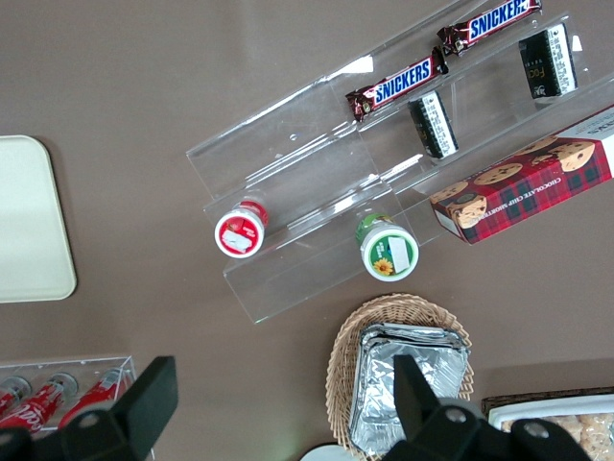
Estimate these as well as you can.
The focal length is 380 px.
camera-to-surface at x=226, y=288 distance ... 60.6 centimetres
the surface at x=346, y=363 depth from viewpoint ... 60.6 centimetres
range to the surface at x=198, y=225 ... 58.0 centimetres
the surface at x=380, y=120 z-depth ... 53.0 centimetres
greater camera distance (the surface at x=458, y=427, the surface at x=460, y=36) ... the surface at x=460, y=36
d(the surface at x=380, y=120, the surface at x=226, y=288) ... 34.6 centimetres
